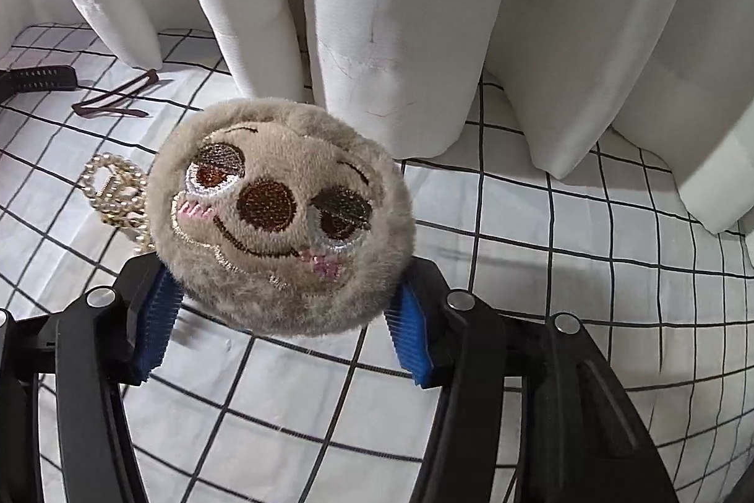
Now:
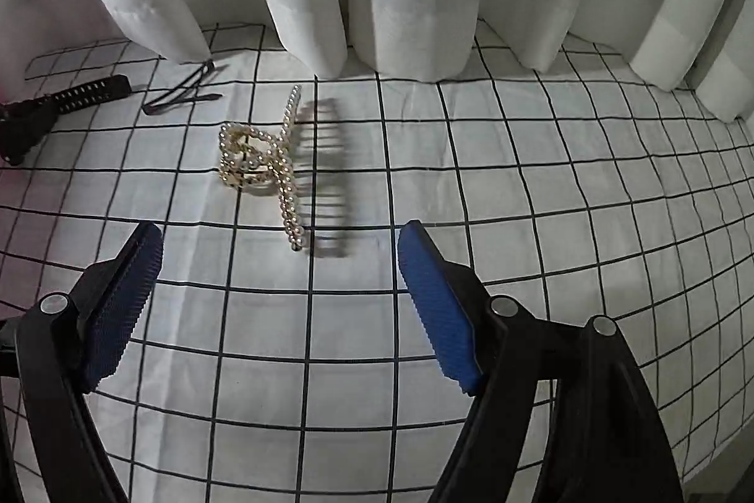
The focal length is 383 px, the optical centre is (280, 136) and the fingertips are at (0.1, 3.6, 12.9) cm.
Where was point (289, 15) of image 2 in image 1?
[220, 39]
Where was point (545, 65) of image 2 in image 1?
[564, 168]
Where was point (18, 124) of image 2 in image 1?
out of view
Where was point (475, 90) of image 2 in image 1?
[452, 184]
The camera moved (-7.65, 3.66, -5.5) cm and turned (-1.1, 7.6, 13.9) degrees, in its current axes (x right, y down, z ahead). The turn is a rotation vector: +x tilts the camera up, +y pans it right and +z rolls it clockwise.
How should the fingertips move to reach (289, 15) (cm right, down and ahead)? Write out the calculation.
Match in image 1: (220, 39)
Lens distortion: small
Corrected for the turn = (220, 39) rotated by (1.1, -7.6, -13.9) degrees = (143, 52)
Parallax in x = 143 - 289 = -146 px
Pixels from centre = 143 - 280 = -137 px
Depth = (focal length × move right - pixels from centre × move ahead) / parallax = (383 × (-7.65) - (-137) × (-5.5)) / (-146) = (-2929.95 - 753.5) / (-146) = -3683.45 / (-146) = 25.2 cm
Right of the camera ≈ 0.6 cm
Down from the camera ≈ -8.2 cm
From the fingertips = (right, down, depth) - fingertips = (0.6, -8.2, 25.2) - (0.1, 3.6, 12.9) = (0.5, -11.8, 12.3) cm
Between the fingers? no
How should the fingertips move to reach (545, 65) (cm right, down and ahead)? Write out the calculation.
Match in image 1: (564, 168)
Lens distortion: too large to triangulate
Depth ≈ 25.2 cm
Right of the camera ≈ 21.6 cm
Down from the camera ≈ -5.8 cm
From the fingertips = (right, down, depth) - fingertips = (21.6, -5.8, 25.2) - (0.1, 3.6, 12.9) = (21.5, -9.4, 12.3) cm
Between the fingers? no
